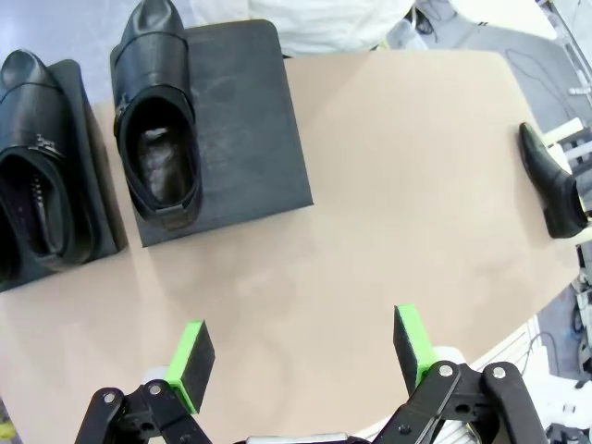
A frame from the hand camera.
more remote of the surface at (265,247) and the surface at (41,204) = the surface at (265,247)
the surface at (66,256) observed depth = 26.9 centimeters
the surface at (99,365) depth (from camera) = 38.6 centimeters
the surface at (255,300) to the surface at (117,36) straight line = 162.5 centimeters
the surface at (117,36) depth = 132.8 centimeters
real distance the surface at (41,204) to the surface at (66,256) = 5.6 centimeters
